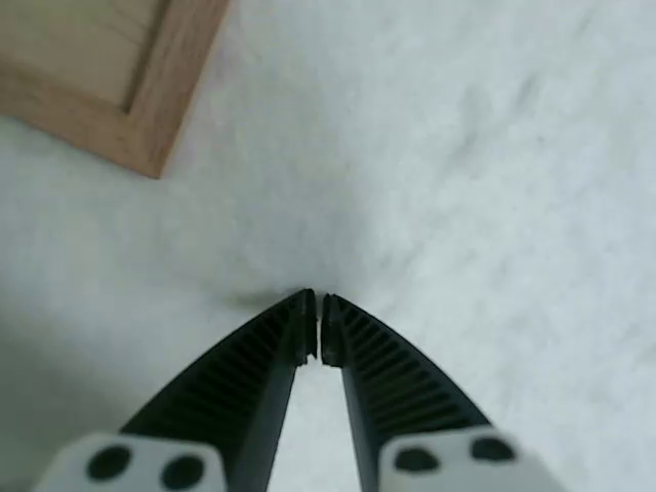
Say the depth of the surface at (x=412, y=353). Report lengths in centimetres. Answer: 9.8 cm
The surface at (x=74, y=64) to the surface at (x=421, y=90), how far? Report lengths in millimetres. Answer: 76 mm
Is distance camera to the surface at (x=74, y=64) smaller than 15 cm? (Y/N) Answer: Y
